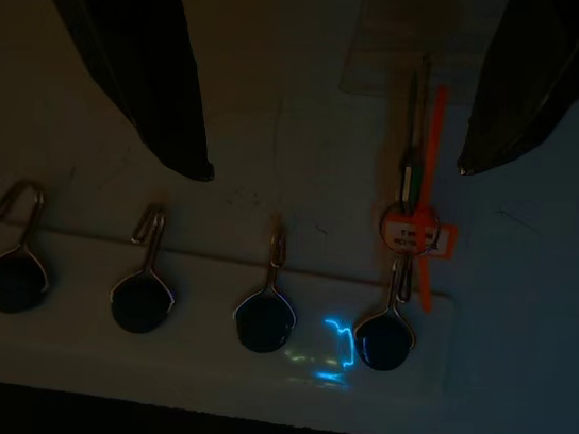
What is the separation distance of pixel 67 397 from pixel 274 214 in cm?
10.5

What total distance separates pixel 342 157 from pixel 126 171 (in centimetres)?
8.0

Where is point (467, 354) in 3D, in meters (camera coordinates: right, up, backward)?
(0.067, -0.052, -0.155)

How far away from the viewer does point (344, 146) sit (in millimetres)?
154

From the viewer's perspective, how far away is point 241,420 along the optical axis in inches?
6.25

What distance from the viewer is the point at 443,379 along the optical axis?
15.5 centimetres

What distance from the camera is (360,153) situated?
0.154 m

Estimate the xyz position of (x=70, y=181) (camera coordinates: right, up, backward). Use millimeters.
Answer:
(-81, 13, -158)

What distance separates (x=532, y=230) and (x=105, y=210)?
0.519ft

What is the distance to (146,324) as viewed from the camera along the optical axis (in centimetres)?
15.5

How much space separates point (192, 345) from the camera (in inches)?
6.27

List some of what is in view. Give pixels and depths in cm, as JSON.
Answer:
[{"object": "orange round tag", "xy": [410, 229], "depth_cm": 15.1}, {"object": "keys", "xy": [414, 181], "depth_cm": 15.0}]

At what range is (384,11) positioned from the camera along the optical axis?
0.500ft

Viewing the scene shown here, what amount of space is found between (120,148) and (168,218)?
3.1 centimetres

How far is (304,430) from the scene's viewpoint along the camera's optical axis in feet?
0.518
